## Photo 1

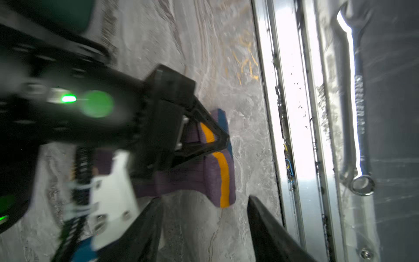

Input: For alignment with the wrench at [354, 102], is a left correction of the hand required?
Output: Nope.
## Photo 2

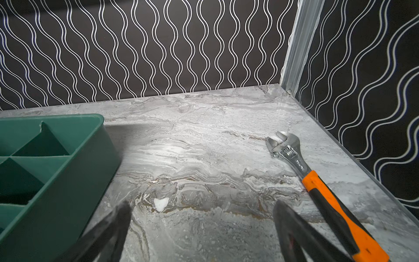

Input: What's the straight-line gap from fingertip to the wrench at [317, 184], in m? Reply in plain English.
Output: It measures 0.170 m.
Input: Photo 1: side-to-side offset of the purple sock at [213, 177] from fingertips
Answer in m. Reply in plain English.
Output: About 0.009 m to the right.
